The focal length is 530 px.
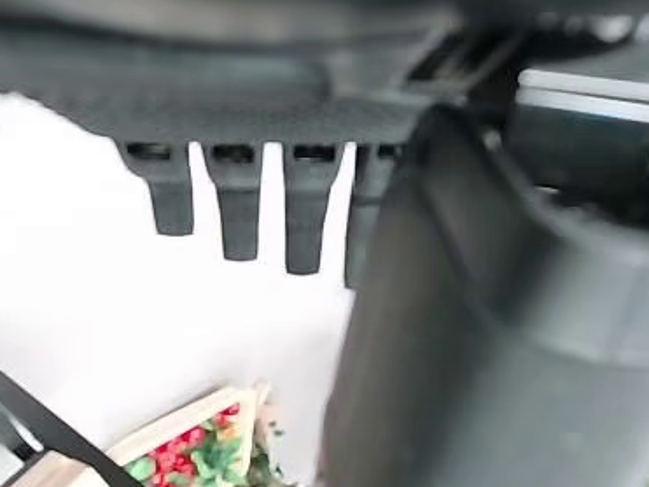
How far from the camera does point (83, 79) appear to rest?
6.2cm

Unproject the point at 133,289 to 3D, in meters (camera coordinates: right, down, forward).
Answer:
(-0.364, 0.086, 0.970)

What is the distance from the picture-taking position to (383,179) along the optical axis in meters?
0.12

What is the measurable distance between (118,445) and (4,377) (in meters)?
0.58

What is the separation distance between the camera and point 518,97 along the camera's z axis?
61 mm

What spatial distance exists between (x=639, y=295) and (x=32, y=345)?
36.16 inches

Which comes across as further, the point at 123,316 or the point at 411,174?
the point at 123,316

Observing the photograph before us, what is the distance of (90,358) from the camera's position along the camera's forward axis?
92.3cm

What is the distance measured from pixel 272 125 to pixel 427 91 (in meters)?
0.02

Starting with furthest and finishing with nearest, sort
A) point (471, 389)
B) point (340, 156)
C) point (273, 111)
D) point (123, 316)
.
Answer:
point (123, 316) > point (340, 156) > point (273, 111) > point (471, 389)

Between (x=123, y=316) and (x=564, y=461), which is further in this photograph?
(x=123, y=316)

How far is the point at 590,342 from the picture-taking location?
5.1cm

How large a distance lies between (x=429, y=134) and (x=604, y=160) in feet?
0.06

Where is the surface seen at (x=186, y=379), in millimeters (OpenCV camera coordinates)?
(-333, 324, 1214)

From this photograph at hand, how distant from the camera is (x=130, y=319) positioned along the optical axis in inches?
38.79

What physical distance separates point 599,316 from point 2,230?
809 millimetres

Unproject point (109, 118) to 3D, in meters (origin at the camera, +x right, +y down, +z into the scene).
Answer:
(-0.032, -0.018, 0.078)

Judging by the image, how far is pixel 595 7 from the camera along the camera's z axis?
54mm

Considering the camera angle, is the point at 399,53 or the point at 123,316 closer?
the point at 399,53

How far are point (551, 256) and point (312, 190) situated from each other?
0.12 meters

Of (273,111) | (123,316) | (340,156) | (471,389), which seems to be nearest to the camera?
(471,389)

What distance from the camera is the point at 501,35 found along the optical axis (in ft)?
0.19

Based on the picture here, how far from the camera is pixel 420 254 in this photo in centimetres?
6.0
